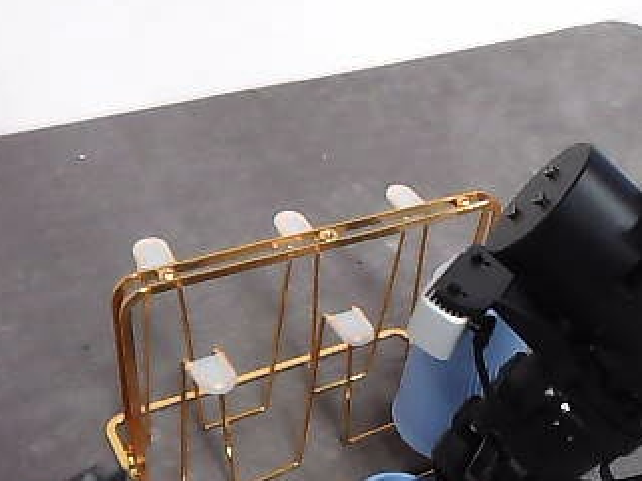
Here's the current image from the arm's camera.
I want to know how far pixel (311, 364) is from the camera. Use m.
Pixel (311, 364) sits about 0.594 meters away.
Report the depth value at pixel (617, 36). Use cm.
Estimated at 110.9 centimeters.
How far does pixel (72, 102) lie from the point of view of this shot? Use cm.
The depth is 86.3 centimeters.
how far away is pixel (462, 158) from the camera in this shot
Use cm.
87.5 centimeters, roughly.
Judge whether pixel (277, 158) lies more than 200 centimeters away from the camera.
no
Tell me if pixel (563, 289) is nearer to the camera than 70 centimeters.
yes
